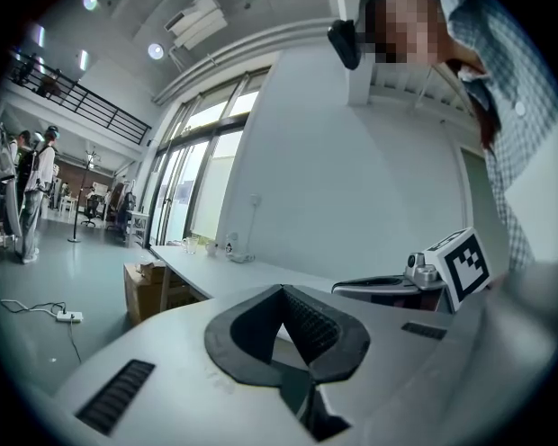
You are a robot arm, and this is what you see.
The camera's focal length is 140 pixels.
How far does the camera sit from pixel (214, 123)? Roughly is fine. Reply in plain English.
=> Approximately 197 cm.
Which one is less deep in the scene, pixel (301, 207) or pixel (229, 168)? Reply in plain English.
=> Going with pixel (301, 207).
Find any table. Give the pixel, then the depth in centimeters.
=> (214, 275), 55 cm
